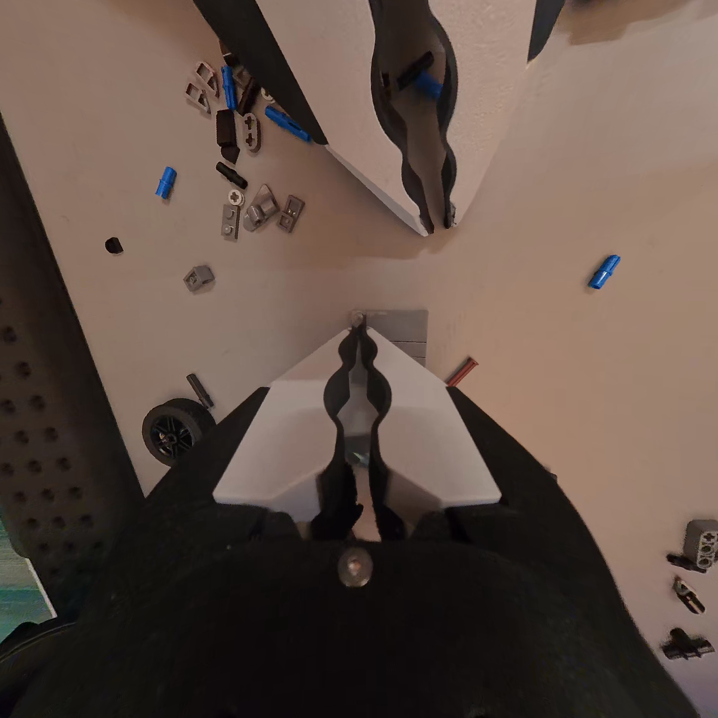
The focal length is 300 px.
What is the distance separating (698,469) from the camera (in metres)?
0.155

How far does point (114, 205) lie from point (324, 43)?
160 mm

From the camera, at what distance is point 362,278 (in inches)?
6.30

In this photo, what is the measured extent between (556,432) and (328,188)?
175 millimetres

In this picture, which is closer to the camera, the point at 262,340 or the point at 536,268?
the point at 536,268

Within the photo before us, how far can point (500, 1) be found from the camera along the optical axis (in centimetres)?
7.1

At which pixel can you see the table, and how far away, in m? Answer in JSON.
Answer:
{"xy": [544, 369], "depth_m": 0.156}

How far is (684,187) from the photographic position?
0.425 ft

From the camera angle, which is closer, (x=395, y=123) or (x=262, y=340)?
(x=395, y=123)

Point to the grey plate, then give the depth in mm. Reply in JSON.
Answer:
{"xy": [400, 324], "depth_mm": 162}

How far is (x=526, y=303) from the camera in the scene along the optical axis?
150 millimetres

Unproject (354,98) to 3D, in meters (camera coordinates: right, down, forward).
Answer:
(-0.001, -0.076, 0.088)

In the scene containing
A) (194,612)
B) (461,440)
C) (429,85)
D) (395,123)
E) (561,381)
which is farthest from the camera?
(561,381)

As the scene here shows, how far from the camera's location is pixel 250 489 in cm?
6.5

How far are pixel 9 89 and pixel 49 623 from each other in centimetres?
28.6

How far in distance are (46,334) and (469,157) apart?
0.245 meters

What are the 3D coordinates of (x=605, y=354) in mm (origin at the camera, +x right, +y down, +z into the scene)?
(122, -2, 150)

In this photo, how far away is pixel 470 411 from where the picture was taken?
0.283ft

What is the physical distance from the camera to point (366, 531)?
196mm
